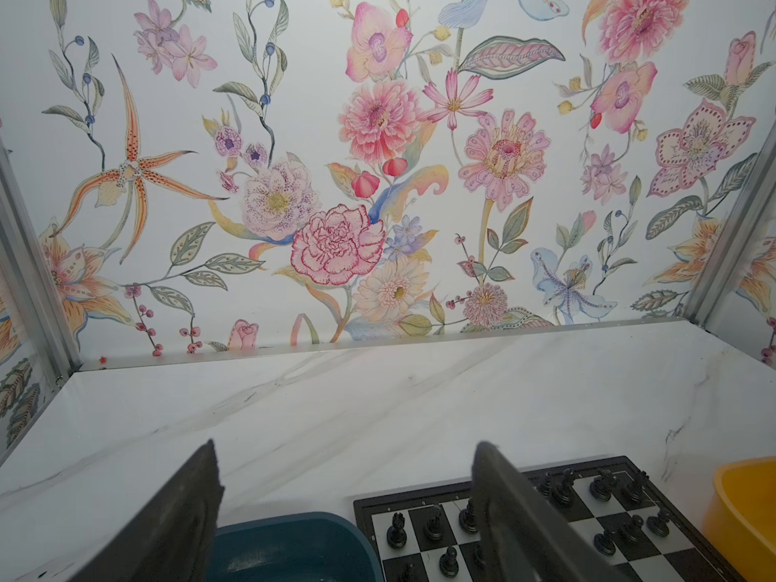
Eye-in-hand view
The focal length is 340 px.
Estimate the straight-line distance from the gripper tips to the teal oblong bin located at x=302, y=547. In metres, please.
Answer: Approx. 0.260 m
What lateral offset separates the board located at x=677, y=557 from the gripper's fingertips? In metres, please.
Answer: Right 0.295 m
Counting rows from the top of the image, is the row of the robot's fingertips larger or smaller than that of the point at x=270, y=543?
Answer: Smaller
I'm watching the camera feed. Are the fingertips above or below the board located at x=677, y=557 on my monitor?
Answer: Above
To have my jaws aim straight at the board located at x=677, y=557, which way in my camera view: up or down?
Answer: Down
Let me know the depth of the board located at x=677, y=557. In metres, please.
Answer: Approx. 0.302 m
